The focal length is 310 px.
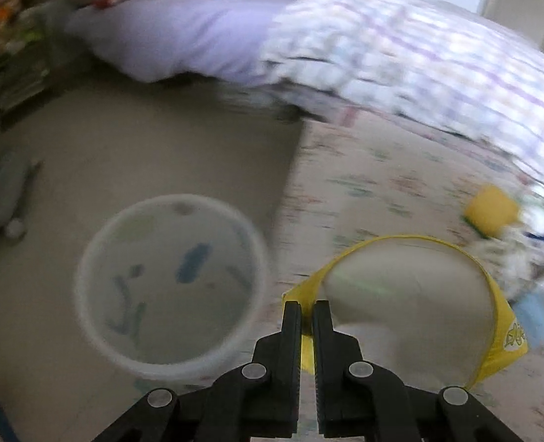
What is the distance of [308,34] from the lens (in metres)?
0.452

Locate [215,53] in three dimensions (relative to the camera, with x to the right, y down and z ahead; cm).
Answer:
(-14.9, -41.5, 67.1)

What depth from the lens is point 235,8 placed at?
61.9 centimetres

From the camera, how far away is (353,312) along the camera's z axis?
0.426 ft

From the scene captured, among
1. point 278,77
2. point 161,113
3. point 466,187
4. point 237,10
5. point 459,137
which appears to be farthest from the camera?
point 161,113

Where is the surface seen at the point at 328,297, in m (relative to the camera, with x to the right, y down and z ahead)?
(0.024, 0.034, 0.130)

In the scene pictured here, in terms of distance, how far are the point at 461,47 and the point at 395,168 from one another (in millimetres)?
283

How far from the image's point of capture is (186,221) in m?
0.320

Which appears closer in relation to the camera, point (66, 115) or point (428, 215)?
point (428, 215)

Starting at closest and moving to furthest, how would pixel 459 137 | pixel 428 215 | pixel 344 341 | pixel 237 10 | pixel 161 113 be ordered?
pixel 344 341
pixel 428 215
pixel 459 137
pixel 237 10
pixel 161 113

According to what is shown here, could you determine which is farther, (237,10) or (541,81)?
(237,10)

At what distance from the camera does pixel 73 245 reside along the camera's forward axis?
0.616 m

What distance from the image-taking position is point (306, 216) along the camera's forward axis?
11.54 inches

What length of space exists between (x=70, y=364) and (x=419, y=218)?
632mm

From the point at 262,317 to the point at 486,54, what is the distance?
20.44 inches

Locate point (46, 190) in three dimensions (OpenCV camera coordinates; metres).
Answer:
(-0.676, -0.095, 0.724)

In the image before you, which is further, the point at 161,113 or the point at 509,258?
the point at 161,113

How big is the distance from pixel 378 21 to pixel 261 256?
44.9 centimetres

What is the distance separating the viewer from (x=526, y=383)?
17.6 centimetres

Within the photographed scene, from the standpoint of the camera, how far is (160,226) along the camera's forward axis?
32.0cm

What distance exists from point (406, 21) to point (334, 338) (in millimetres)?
567

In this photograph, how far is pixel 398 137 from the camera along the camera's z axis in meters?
0.391

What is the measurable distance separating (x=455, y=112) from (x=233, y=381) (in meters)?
0.464
